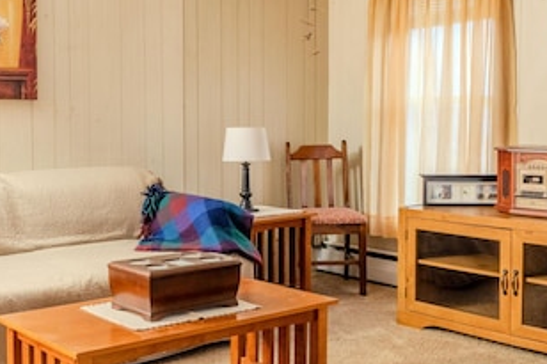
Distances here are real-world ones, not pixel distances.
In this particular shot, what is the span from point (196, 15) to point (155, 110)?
649 millimetres

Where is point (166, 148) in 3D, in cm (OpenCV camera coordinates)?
(-63, -20, 467)

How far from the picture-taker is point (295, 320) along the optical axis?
283 cm

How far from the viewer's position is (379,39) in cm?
508

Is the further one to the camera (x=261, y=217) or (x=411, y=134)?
(x=411, y=134)

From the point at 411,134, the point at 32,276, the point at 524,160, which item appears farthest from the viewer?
the point at 411,134

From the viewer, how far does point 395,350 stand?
3777mm

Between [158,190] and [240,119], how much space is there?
1201mm

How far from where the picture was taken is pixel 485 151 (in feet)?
15.1

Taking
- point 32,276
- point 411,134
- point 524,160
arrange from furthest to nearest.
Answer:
point 411,134
point 524,160
point 32,276

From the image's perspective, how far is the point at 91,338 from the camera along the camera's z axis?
7.77 ft

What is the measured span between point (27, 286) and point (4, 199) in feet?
2.55

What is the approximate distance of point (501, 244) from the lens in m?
3.85

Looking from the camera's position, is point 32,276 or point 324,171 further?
point 324,171

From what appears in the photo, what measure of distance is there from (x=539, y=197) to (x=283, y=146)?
6.12ft

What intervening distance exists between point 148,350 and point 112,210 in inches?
69.9

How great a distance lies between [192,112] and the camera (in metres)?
4.79

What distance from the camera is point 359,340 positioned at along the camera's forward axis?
3.94 meters

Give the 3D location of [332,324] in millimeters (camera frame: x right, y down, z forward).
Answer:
(300, 732, 4234)

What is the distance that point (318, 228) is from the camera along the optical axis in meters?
4.80

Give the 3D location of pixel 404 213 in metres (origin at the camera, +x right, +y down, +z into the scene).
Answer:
(0.67, 0.16, 4.26)

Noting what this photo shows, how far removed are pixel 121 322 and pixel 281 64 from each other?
3038mm
